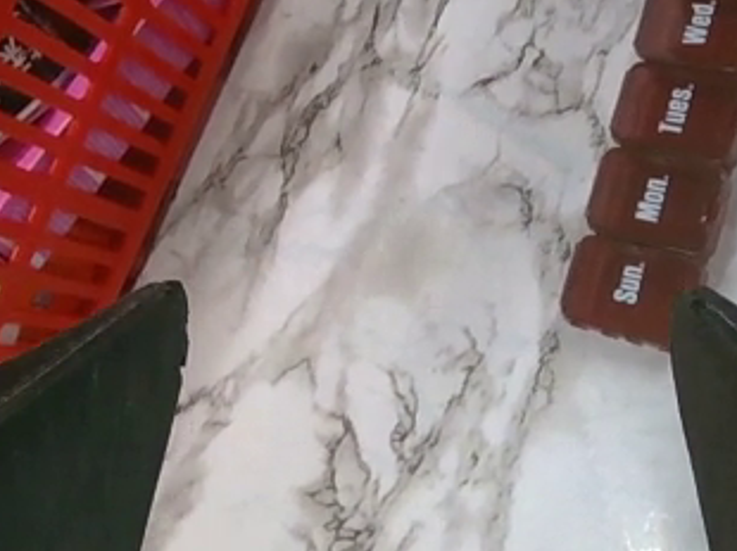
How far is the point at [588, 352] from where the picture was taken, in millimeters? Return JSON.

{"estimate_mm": 297}

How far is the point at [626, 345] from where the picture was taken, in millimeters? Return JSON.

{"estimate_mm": 291}

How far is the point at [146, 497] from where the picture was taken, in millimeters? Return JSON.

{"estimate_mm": 141}

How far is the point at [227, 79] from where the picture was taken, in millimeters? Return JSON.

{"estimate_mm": 398}

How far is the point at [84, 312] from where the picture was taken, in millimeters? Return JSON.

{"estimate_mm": 377}

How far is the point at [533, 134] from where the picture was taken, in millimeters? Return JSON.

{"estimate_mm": 320}

